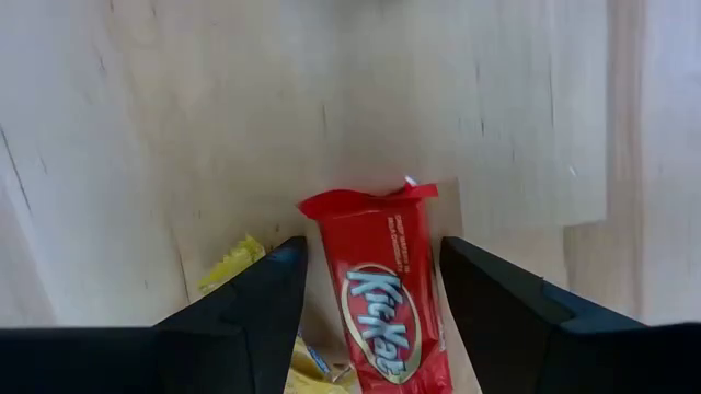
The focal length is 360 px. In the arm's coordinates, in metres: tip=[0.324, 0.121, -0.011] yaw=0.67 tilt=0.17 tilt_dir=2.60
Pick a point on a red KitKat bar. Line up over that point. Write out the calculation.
Red KitKat bar: at (377, 287)
Spot straight below the gripper: (384, 259)
Gap right in the image ≈ -0.002 m
Gap up in the image ≈ -0.001 m
Image right, in the arm's axes = (cos(yaw), sin(yaw)) = (cos(0.67), sin(0.67)) = (0.784, 0.621)
Image up, in the arm's axes = (-sin(yaw), cos(yaw)) = (-0.621, 0.784)
Move = gap right × image right + gap up × image up = -0.002 × (0.784, 0.621) + (-0.001) × (-0.621, 0.784) = (-0.001, -0.002) m
New position = tip + move = (0.324, 0.121) + (-0.001, -0.002) = (0.323, 0.119) m
Distance to move = √((-0.001)² + (-0.002)²) = 0.002 m
Already lined up (within 0.02 m)? 0.002 < 0.02, so yes
